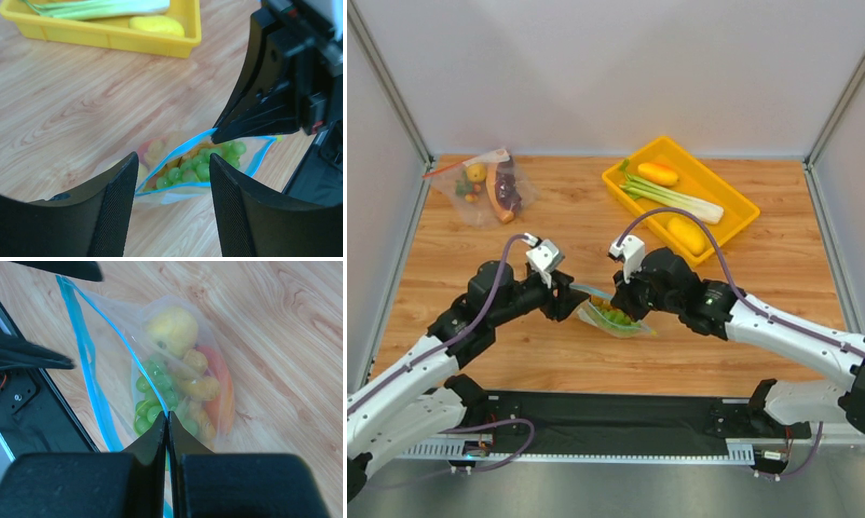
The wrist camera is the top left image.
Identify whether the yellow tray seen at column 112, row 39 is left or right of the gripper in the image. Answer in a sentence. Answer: The side of the gripper that the yellow tray seen at column 112, row 39 is on is the left.
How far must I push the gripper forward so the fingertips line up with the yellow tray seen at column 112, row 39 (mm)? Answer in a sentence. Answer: Projected onto the approach axis, the distance from the fingertips to the yellow tray seen at column 112, row 39 comes to 324 mm.
